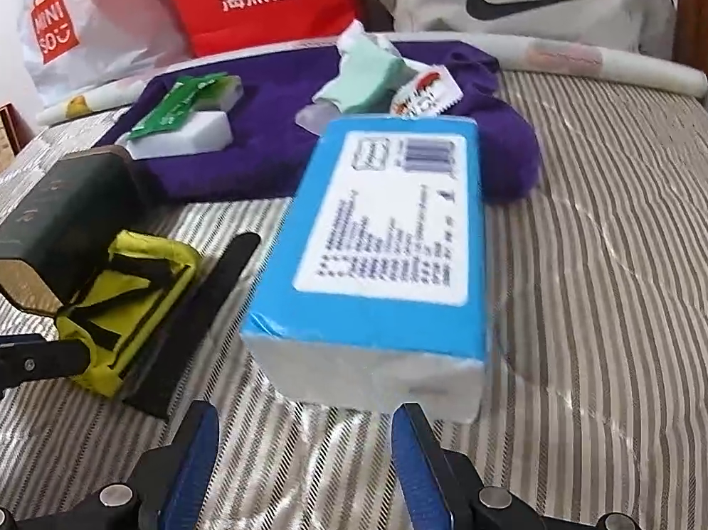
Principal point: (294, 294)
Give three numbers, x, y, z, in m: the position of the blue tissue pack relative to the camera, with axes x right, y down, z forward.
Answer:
(0.022, 0.000, 0.153)
